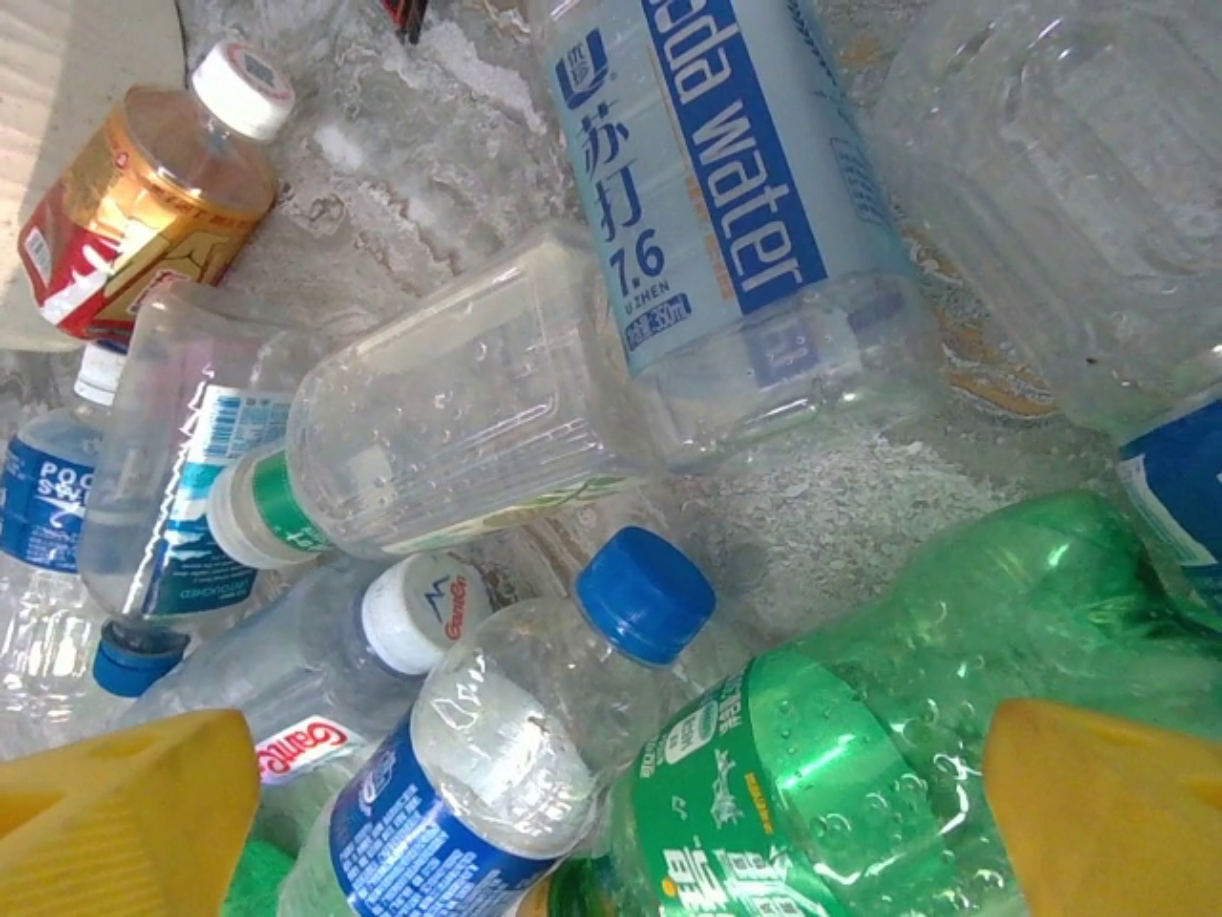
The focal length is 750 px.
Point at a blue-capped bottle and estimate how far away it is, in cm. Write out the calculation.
Pixel: (541, 705)
Edge pixels: (423, 688), (591, 820)
Size in pixels = √((591 - 423)² + (820 - 688)²) = 214 px
Actual size ≈ 5.0 cm
Distance from the camera = focal length · actual size / size in pixels = 750 · 5.0 / 214 = 17.5 cm
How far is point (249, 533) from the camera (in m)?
0.23
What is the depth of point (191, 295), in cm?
25.0
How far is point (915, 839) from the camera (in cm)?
11.6
